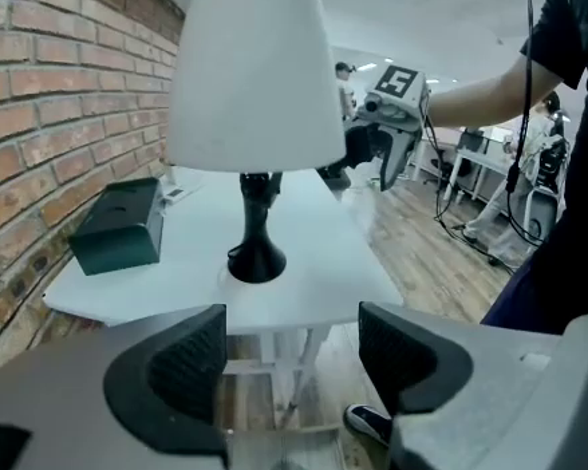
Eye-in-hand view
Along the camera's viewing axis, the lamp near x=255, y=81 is 12.8 cm out.
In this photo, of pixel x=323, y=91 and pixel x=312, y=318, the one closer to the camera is pixel x=323, y=91.
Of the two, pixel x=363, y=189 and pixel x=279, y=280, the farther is pixel x=363, y=189.
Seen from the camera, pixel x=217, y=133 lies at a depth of 13.8 cm.
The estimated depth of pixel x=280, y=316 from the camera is 27.1 cm.
